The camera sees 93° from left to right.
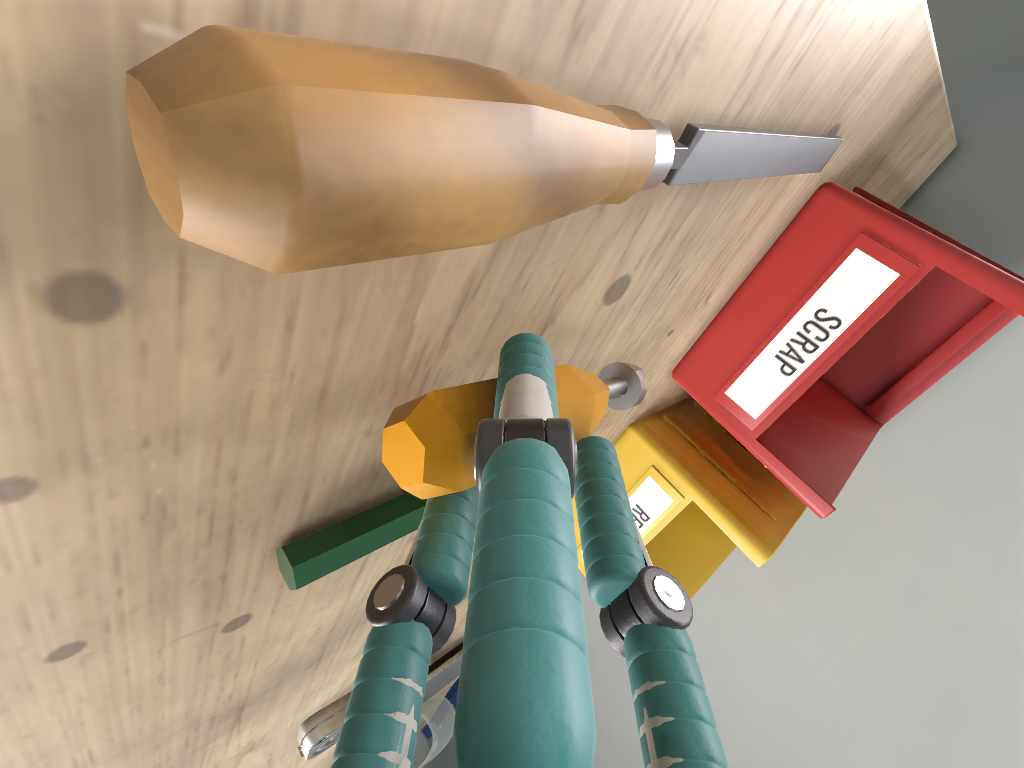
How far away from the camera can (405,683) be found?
9.2 cm

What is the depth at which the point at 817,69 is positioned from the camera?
174 mm

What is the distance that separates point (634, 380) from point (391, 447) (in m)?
0.107

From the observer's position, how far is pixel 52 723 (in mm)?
156

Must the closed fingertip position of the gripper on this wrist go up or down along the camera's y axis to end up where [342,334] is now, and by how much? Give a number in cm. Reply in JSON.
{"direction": "up", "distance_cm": 2.9}

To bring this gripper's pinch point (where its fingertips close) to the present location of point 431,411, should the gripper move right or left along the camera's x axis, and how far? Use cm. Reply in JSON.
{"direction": "left", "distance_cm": 2.2}

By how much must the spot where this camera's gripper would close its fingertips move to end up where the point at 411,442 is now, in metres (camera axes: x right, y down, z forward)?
(-0.026, -0.005, -0.026)

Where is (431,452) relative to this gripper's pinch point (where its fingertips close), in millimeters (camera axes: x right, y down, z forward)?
(-21, -3, -28)

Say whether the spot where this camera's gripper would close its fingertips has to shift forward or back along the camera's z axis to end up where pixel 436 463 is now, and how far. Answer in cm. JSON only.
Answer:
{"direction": "back", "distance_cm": 2.7}

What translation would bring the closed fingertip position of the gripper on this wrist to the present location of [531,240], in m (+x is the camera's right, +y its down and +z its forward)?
(0.001, -0.058, 0.007)

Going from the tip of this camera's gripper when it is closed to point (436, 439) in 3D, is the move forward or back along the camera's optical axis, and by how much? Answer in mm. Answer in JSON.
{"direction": "back", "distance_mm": 28}

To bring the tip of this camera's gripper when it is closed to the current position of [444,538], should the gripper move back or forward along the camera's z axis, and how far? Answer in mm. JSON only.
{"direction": "back", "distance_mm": 18}

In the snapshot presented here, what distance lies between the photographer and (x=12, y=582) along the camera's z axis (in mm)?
107

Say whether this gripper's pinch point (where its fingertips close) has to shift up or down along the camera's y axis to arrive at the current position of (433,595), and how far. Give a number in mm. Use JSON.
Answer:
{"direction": "down", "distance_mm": 29}

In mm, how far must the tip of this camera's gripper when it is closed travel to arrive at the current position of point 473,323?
43

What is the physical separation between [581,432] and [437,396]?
5.5 centimetres

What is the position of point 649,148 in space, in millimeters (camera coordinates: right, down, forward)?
(31, -52, 109)

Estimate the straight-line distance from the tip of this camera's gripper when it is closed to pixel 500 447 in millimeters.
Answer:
56

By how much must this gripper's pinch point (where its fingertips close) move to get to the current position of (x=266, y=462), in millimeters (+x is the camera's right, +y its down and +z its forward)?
(-71, 4, 1)
